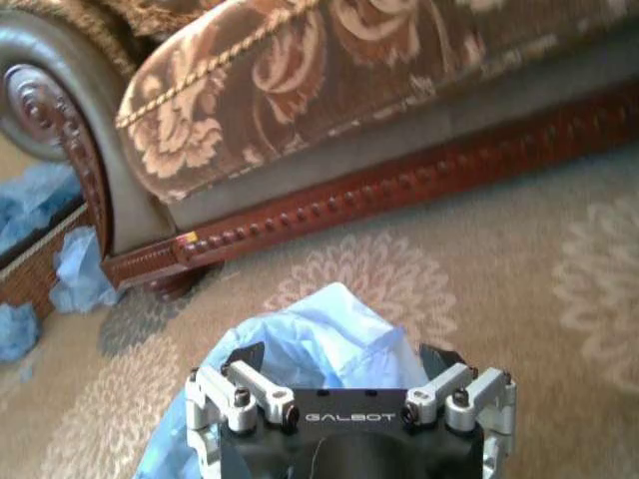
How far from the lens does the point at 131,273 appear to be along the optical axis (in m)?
0.893

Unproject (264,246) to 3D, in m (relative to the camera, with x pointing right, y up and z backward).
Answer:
(-0.145, -0.002, -0.807)

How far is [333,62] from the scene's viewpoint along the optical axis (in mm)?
526

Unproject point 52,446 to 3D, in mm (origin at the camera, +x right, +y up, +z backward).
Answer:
(-615, -343, -738)

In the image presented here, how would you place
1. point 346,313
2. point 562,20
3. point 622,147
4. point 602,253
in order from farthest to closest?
point 622,147 → point 602,253 → point 562,20 → point 346,313

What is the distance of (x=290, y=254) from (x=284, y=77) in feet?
1.380

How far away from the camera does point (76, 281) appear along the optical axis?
39.40 inches

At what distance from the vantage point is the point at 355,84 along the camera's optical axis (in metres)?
0.532

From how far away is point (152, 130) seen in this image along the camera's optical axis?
0.624 meters

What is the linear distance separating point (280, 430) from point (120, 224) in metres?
0.870

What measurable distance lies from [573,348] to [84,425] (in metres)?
0.976

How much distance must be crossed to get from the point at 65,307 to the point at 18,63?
710 millimetres

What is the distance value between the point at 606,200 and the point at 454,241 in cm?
27.5

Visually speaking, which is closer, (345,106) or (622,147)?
(345,106)

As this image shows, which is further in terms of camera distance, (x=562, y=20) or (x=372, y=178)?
(x=372, y=178)

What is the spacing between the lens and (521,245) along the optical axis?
62.6 centimetres

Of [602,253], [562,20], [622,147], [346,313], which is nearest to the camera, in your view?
[346,313]

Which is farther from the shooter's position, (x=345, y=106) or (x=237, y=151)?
(x=237, y=151)

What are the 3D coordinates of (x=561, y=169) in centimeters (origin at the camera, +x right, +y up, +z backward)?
(52.2, 12.6, -70.6)

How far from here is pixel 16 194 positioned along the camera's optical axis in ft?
3.867

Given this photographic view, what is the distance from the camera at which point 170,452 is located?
259 mm

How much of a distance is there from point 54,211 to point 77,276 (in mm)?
377

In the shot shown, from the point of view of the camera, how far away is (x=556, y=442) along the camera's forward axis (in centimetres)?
41.1
